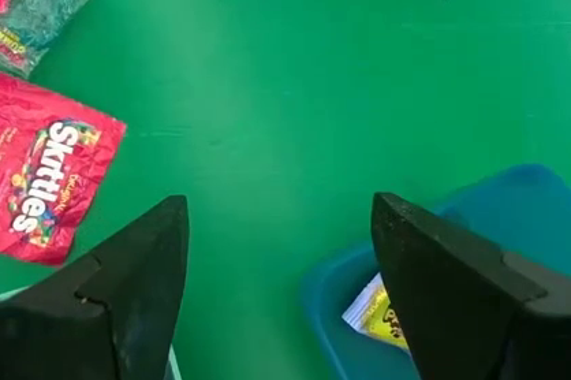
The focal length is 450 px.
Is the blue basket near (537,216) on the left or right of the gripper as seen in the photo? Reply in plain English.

With the gripper as reference, the blue basket near (537,216) sits to the right.

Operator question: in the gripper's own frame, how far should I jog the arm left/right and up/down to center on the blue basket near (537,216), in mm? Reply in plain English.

To line the gripper up with the blue basket near (537,216) in its own frame, it should move 125 millimeters right and 44 millimeters down.

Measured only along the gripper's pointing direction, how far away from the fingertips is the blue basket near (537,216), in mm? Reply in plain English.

Depth-wise, along the approach, the blue basket near (537,216) lies in front of the fingers by 80 millimeters.

